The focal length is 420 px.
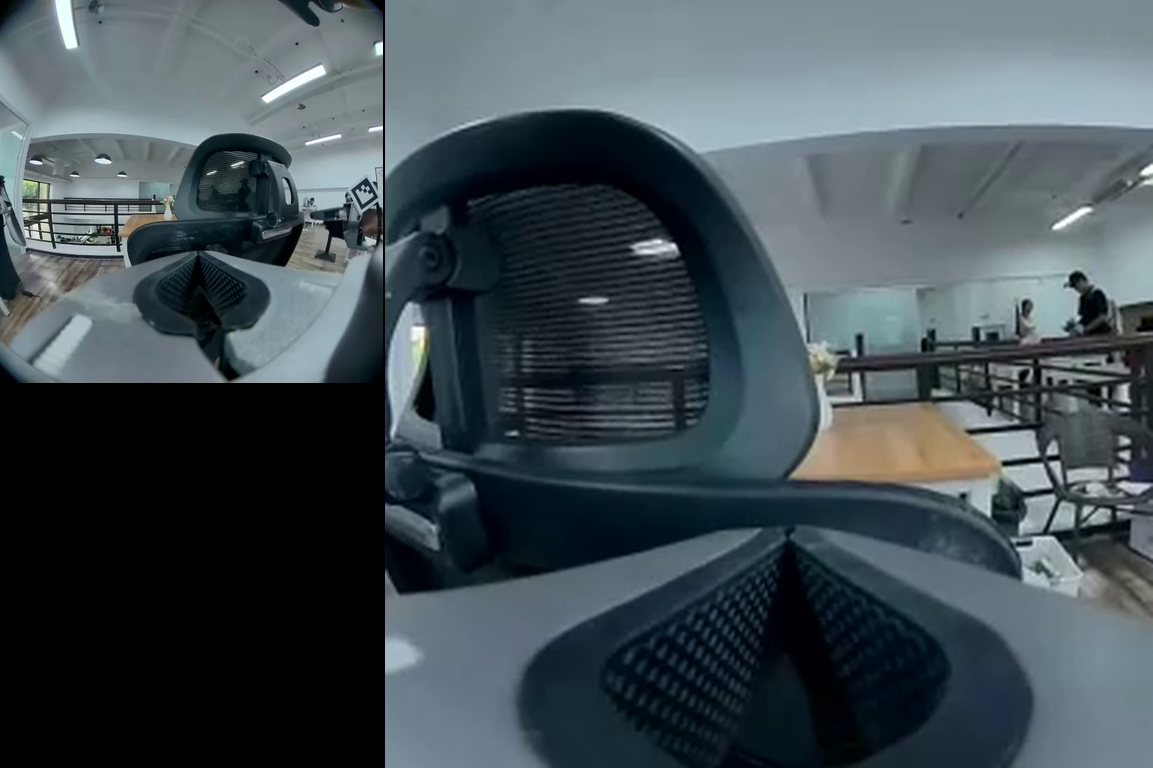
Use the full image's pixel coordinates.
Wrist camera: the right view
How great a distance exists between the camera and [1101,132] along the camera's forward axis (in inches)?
63.90

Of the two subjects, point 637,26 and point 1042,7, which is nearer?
point 1042,7

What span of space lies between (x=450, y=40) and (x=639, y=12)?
1.551m

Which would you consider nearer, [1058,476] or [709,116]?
[1058,476]

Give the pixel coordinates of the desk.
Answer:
(911, 445)

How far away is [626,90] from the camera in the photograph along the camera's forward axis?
2.040 m

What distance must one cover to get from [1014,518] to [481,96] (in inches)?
162.15

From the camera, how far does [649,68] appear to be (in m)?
1.987

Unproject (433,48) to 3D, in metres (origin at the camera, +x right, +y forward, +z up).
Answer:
(-2.508, 2.023, 2.330)

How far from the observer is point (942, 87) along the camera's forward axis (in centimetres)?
171.4

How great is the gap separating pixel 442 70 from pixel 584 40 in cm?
126.8

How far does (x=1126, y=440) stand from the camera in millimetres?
1577

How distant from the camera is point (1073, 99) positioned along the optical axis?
1571 mm

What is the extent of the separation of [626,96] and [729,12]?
0.773 meters

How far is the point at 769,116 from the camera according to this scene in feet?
6.288

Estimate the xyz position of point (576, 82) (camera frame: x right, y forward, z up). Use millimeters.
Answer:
(-1221, 2077, 1817)

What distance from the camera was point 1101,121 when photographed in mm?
1557

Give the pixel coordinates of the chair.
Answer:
(590, 314)

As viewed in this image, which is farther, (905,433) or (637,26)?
(637,26)
